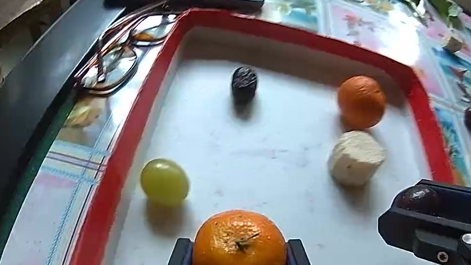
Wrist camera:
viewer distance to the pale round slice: 17 centimeters
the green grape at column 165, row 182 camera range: 15 centimeters
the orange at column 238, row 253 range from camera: 10 centimeters
